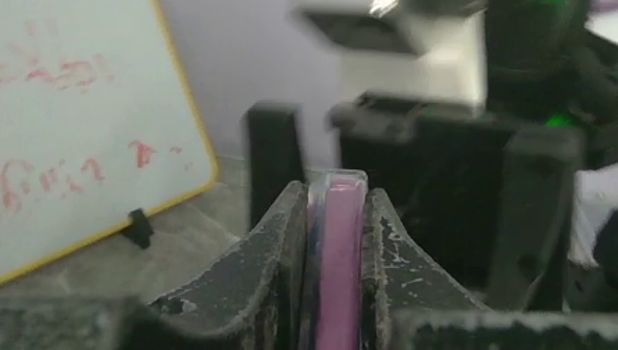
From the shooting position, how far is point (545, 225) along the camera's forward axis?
0.193 m

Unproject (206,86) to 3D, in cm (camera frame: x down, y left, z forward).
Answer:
(-11.9, 13.6, 81.4)

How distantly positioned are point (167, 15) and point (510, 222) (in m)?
0.656

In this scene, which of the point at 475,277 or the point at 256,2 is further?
the point at 256,2

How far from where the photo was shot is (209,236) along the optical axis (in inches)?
26.57

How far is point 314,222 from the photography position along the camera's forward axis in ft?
0.383

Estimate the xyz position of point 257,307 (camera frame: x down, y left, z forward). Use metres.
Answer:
(0.016, 0.006, 0.077)

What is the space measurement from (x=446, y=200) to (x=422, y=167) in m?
0.016

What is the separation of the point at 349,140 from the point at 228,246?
440mm

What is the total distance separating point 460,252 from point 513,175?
5.3 centimetres

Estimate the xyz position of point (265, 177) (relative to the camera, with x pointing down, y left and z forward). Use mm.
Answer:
(1, 17, 244)

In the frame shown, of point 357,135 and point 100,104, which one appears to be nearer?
point 357,135

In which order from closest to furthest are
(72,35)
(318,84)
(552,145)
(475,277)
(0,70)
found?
(552,145), (475,277), (0,70), (72,35), (318,84)

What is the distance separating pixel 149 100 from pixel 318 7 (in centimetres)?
50.4

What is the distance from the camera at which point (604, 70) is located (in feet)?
1.022

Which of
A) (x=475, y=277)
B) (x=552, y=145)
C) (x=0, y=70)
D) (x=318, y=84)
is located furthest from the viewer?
(x=318, y=84)

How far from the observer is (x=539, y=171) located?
19.1 centimetres

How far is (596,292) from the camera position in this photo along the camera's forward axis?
1.954ft

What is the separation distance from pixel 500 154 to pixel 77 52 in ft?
1.739

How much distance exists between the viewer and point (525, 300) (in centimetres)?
19.8

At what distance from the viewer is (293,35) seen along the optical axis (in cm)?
76.6

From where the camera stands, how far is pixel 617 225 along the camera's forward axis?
1.792ft

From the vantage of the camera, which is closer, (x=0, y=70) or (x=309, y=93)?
(x=0, y=70)
